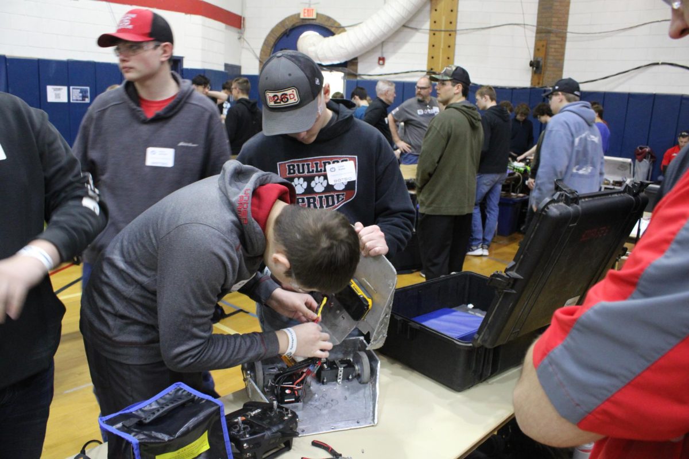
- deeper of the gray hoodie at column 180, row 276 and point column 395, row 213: point column 395, row 213
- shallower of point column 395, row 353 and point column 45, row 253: point column 45, row 253
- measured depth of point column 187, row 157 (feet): 9.6
